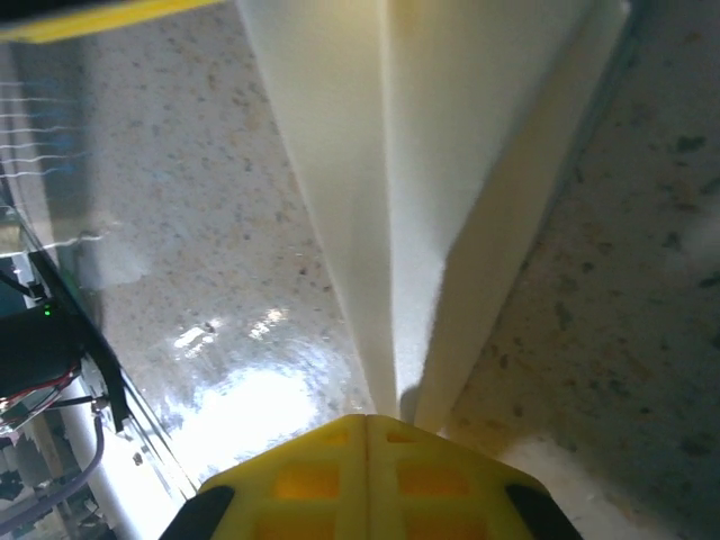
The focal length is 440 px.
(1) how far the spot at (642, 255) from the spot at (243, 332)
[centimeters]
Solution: 12.1
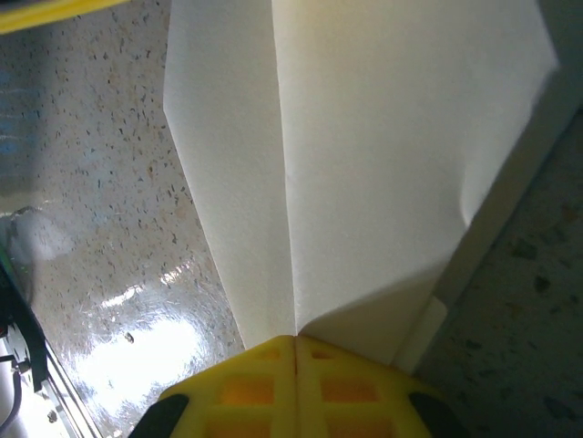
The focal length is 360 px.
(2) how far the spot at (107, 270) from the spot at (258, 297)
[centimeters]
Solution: 10.5
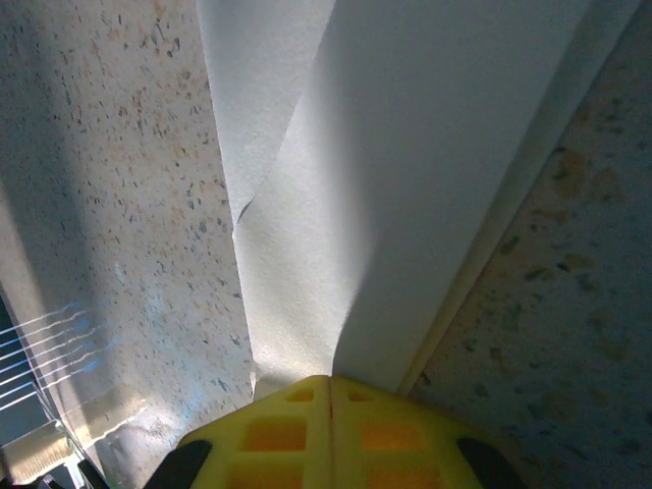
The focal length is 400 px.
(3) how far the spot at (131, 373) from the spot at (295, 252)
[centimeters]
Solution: 17.0
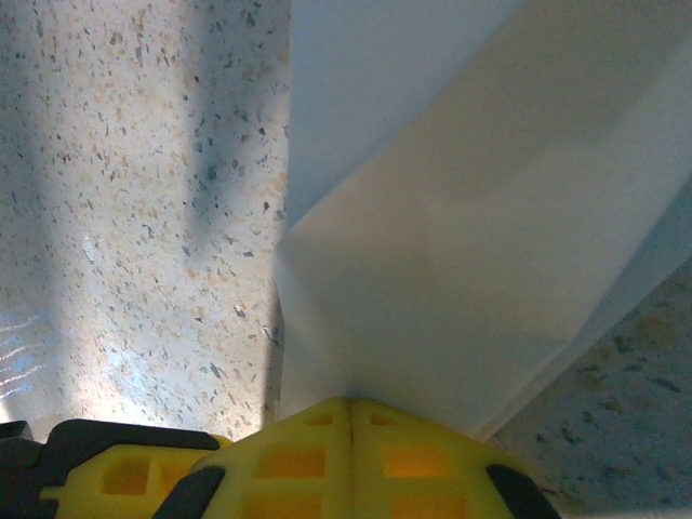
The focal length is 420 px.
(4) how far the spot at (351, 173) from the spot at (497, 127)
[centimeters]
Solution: 2.6
